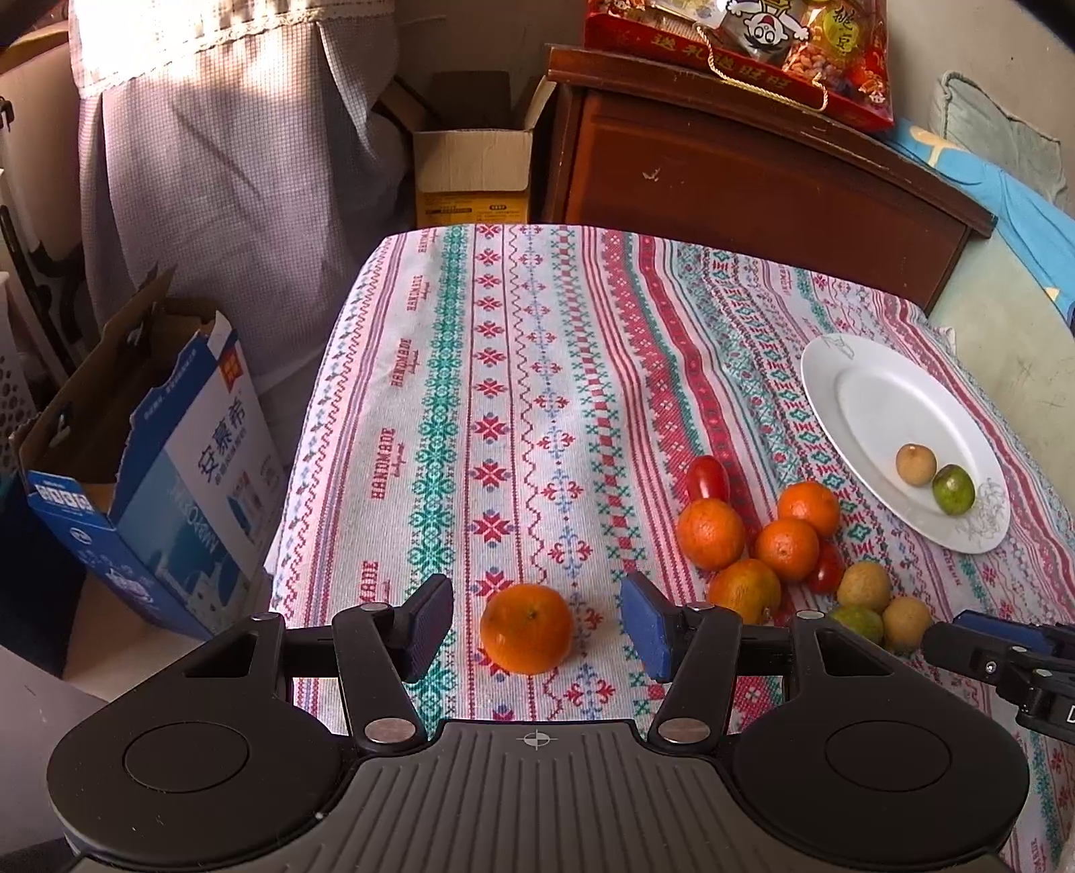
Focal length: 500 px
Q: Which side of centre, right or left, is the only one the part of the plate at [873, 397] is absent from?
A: left
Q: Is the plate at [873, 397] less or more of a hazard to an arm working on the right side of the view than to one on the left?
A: more
